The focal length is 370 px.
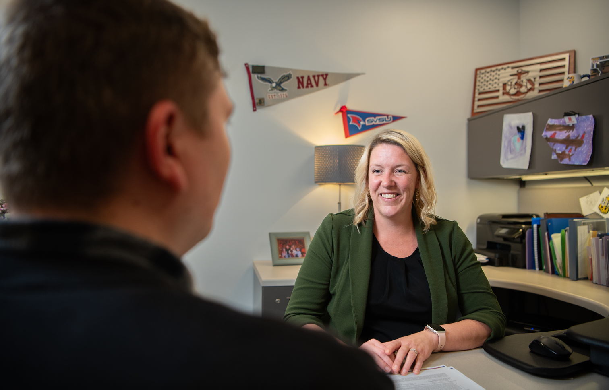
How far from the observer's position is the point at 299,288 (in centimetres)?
131

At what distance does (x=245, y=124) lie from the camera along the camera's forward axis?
2.62 metres

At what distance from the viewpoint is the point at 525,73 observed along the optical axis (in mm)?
2758

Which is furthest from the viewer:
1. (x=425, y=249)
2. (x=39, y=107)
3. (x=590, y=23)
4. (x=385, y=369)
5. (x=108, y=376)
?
(x=590, y=23)

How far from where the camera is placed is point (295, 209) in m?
2.68

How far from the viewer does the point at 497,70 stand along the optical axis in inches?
112

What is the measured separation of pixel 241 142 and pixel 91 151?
2.38m

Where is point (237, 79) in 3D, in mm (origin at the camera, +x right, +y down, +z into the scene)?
(-476, -819, 2611)

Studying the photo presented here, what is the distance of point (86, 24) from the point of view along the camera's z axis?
27cm

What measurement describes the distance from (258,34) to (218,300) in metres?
2.64

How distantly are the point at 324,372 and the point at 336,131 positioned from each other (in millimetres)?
2578

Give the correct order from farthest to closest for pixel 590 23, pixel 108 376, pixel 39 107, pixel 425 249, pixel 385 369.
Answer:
pixel 590 23
pixel 425 249
pixel 385 369
pixel 39 107
pixel 108 376

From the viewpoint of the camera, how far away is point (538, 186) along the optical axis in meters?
2.79

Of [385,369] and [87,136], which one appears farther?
[385,369]

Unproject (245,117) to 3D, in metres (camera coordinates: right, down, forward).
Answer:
(-0.41, -0.55, 2.62)

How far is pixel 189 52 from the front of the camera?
32 centimetres

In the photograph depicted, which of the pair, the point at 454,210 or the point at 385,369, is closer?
the point at 385,369

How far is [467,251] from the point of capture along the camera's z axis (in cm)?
138

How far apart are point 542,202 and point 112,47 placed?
123 inches

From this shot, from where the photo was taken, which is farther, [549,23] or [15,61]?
[549,23]

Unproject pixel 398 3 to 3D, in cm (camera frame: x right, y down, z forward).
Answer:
(72, -147, 285)

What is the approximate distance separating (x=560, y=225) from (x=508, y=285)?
57cm

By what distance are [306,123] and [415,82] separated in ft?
3.06
